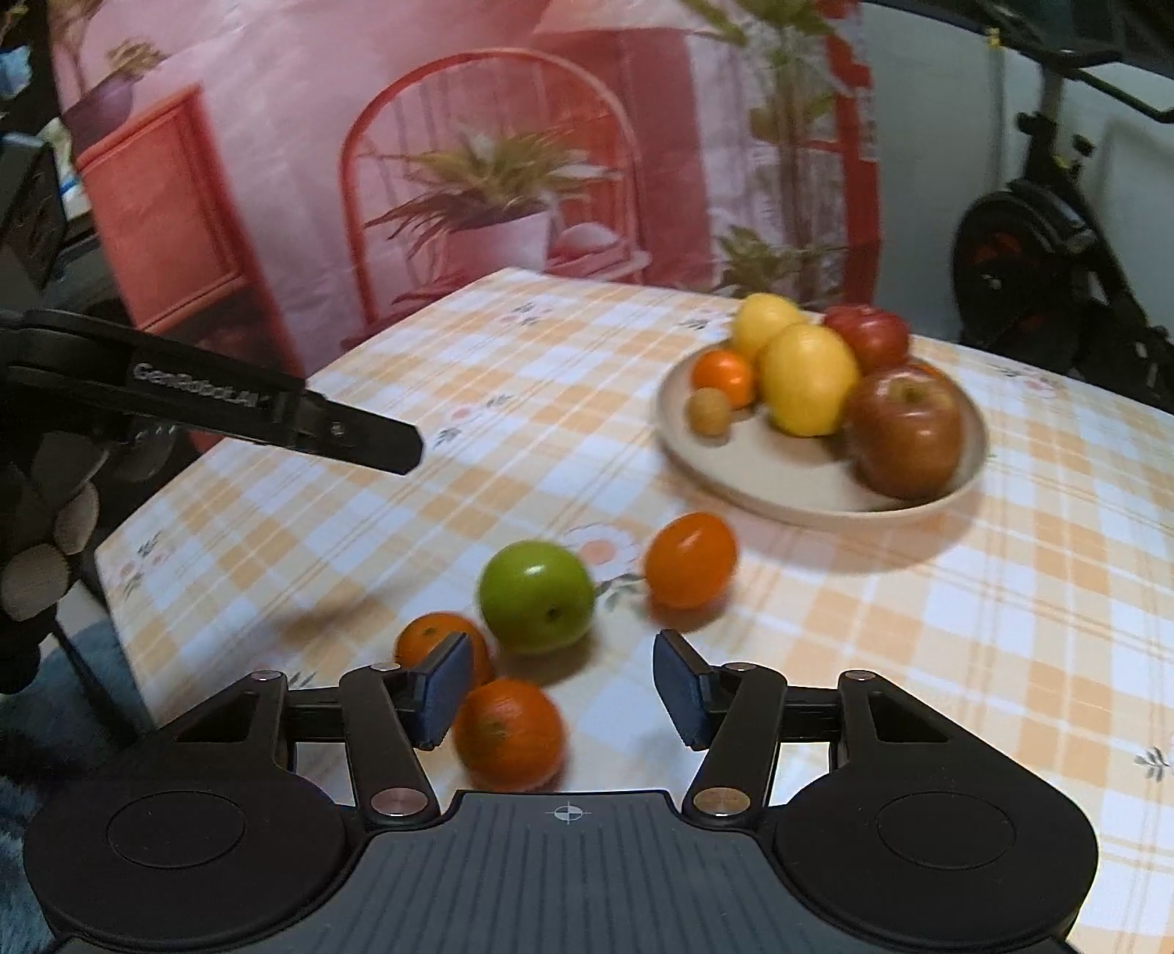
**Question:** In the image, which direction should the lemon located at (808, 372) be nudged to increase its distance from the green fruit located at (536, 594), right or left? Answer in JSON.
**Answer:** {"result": "right"}

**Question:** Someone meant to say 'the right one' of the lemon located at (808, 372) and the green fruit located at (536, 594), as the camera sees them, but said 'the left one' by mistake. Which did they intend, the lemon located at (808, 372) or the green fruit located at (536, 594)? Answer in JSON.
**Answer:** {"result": "the lemon"}

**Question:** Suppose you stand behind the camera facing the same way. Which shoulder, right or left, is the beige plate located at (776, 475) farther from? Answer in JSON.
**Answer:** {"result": "left"}

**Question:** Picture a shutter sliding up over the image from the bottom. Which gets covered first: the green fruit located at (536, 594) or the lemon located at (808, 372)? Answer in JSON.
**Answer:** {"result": "the green fruit"}

